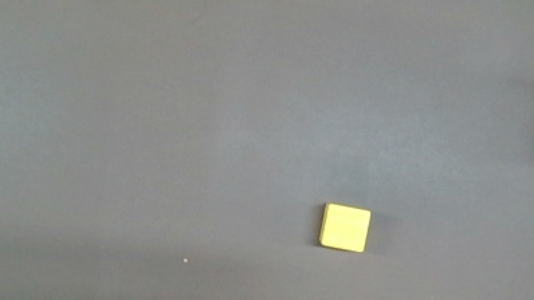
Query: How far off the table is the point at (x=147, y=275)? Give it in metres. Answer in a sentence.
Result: Its height is 0.000 m.
